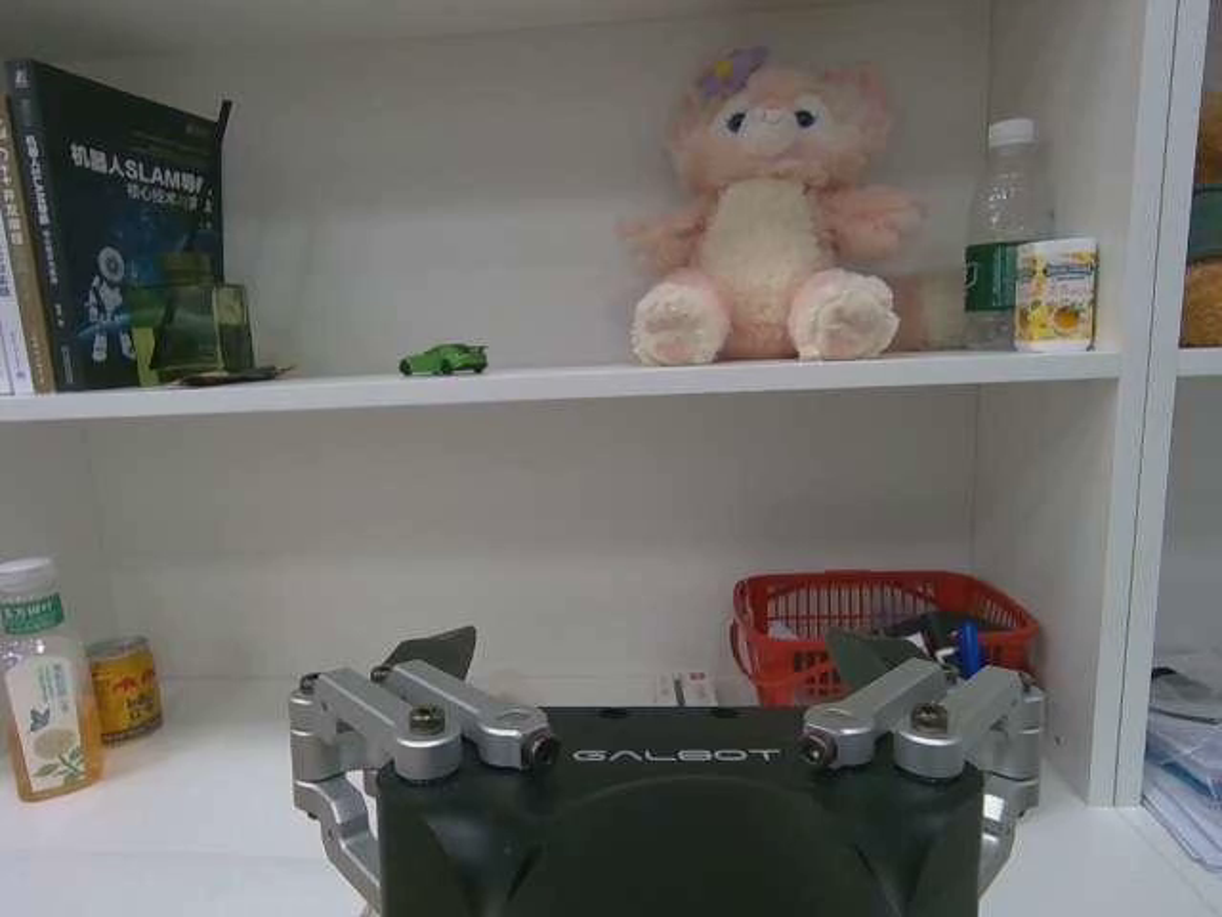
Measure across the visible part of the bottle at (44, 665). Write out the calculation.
True size ≈ 20.6 cm
Opposite edges: (30, 559), (62, 793)
Size in the image = sqrt((62 - 30)^2 + (793 - 559)^2) = 236 px
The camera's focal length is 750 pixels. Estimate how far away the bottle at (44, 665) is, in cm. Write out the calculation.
Depth = focal length * true size / size in the image = 750 * 20.6 / 236 = 65.5 cm
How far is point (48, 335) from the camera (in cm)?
61.7
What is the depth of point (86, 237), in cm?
62.7
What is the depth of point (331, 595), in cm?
84.1
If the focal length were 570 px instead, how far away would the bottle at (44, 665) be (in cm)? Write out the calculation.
Depth = focal length * true size / size in the image = 570 * 20.6 / 236 = 49.8 cm
